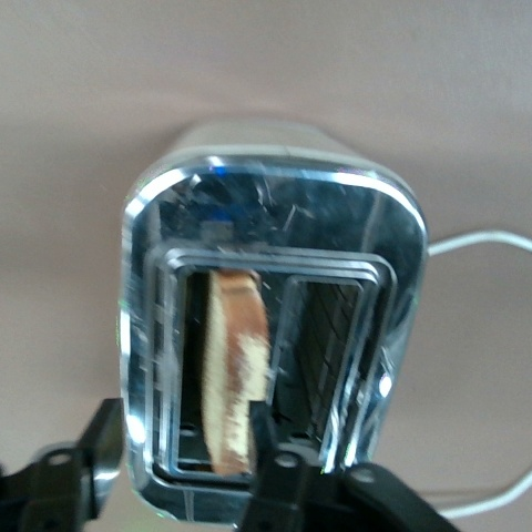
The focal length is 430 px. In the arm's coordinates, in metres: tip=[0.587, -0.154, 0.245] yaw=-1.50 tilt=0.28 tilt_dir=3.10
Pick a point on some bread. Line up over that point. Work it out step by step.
Bread: pixel (236, 354)
Going straight down, the gripper lands at: (198, 328)
Gap right in the image ≈ 0.019 m
Gap up in the image ≈ 0.012 m (measured parallel to the ground, though from here the point appears below the landing spot)
Image right, in the arm's axes = (cos(yaw), sin(yaw)) = (cos(-1.50), sin(-1.50)) = (0.071, -0.997)
Image up, in the arm's axes = (-sin(yaw), cos(yaw)) = (0.997, 0.071)
Move = gap right × image right + gap up × image up = 0.019 × (0.071, -0.997) + 0.012 × (0.997, 0.071) = (0.013, -0.018) m
Target = tip + move = (0.587, -0.154) + (0.013, -0.018) = (0.600, -0.172) m
Distance to move = √(0.013² + (-0.018)²) = 0.022 m
Lined up already (within 0.02 m)? 0.022 ≥ 0.02, so no
